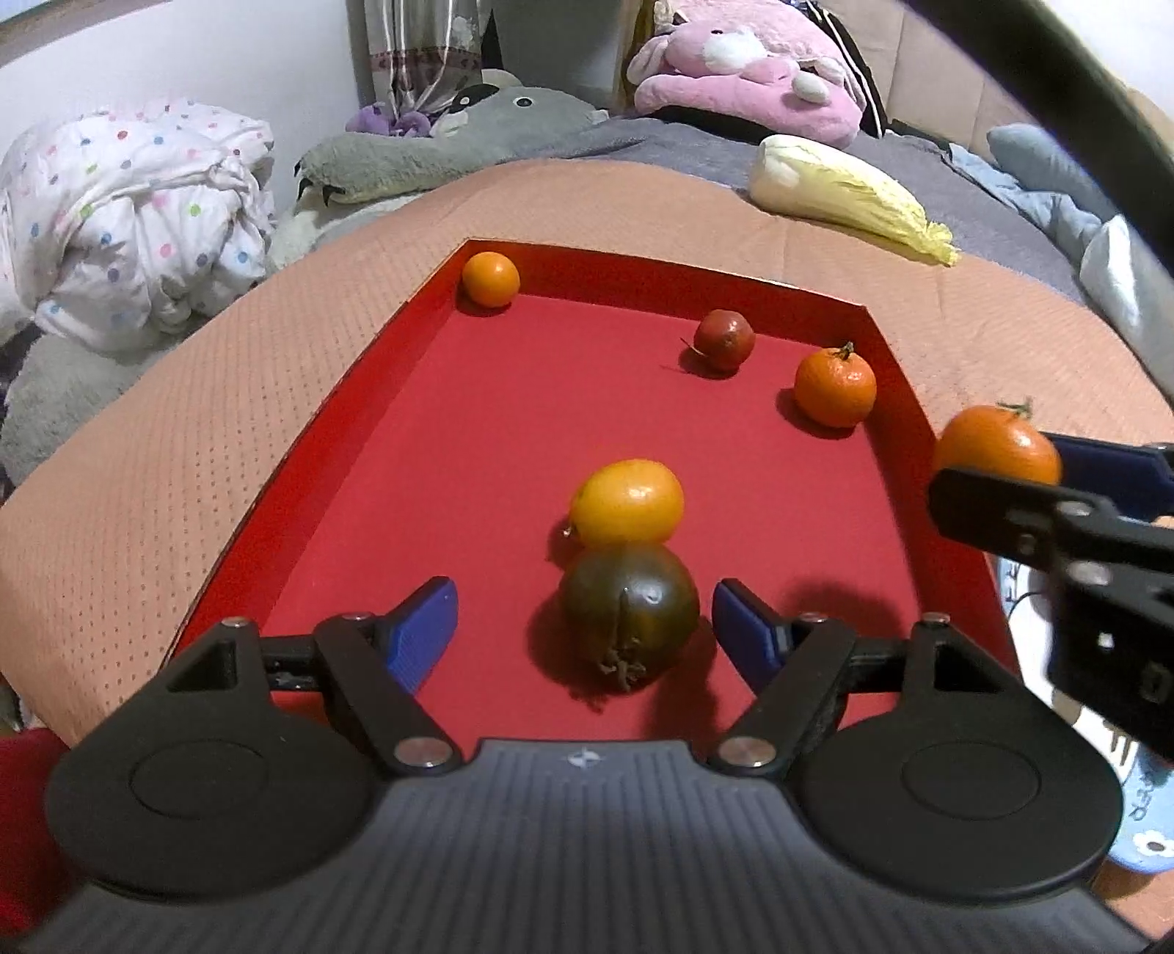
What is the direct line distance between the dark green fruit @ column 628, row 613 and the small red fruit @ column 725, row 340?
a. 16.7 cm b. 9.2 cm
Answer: a
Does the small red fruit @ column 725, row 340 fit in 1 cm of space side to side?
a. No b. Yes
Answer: a
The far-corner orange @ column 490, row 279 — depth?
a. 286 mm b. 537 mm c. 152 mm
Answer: a
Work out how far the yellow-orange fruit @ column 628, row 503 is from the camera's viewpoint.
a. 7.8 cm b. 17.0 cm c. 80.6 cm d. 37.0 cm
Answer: b
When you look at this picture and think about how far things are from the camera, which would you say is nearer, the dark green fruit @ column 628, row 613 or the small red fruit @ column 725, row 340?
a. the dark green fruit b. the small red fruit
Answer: a
